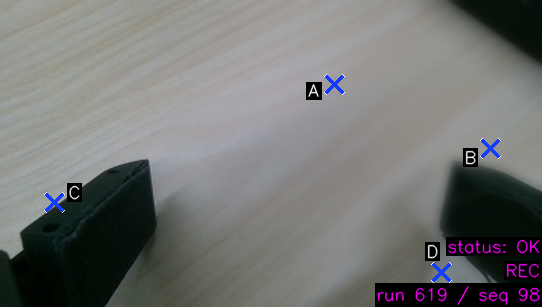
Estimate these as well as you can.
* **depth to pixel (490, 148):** 11.6 centimetres
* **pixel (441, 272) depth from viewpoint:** 9.7 centimetres
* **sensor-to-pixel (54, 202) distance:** 10.0 centimetres
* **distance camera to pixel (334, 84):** 12.5 centimetres
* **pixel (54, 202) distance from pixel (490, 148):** 16.2 centimetres
